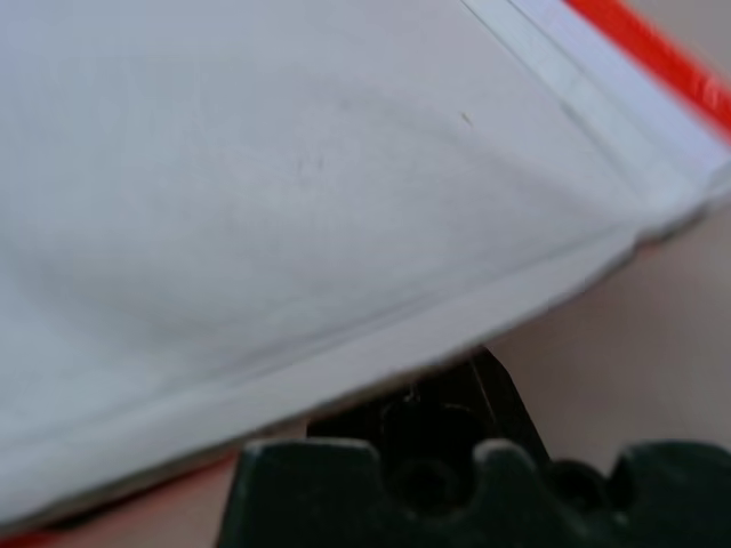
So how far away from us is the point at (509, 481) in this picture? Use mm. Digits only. 63
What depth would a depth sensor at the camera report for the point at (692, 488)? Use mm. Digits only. 64
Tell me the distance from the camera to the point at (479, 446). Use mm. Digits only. 74
